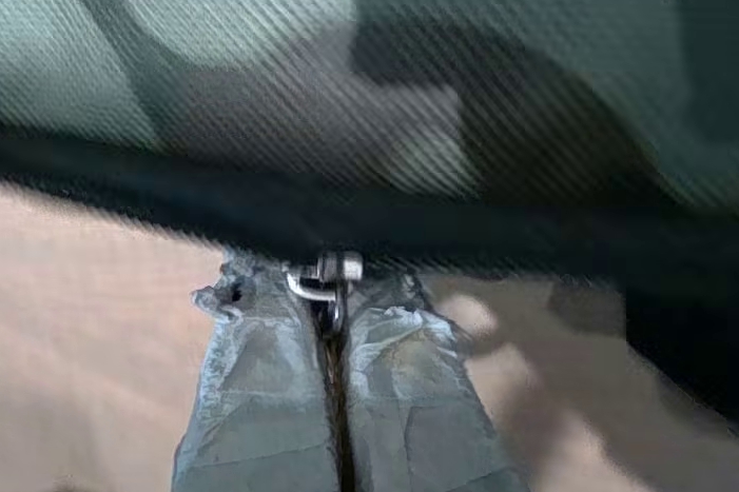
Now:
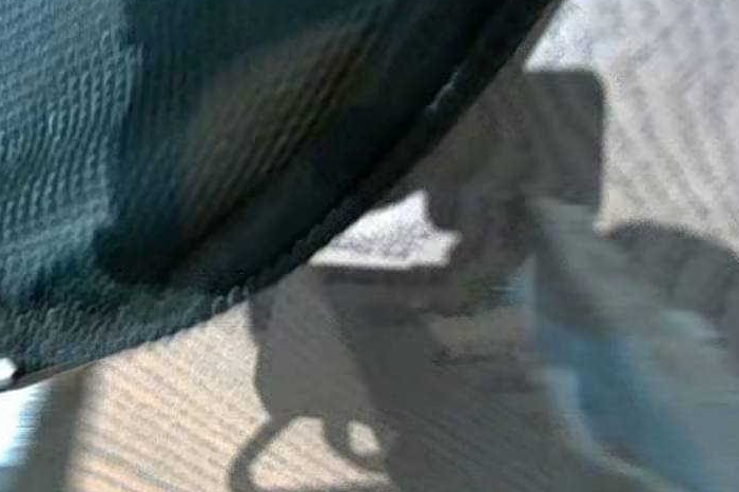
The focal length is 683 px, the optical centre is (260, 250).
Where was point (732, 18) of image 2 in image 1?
out of view
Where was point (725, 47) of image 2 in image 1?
out of view
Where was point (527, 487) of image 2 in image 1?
out of view
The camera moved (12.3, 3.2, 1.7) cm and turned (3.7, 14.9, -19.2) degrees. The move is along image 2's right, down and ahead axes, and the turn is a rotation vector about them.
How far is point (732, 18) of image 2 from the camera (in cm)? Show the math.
In image 1: out of view, so can't triangulate
Depth ~ 19.0 cm
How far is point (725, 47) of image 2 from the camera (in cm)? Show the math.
In image 1: out of view, so can't triangulate
Depth ~ 19.2 cm
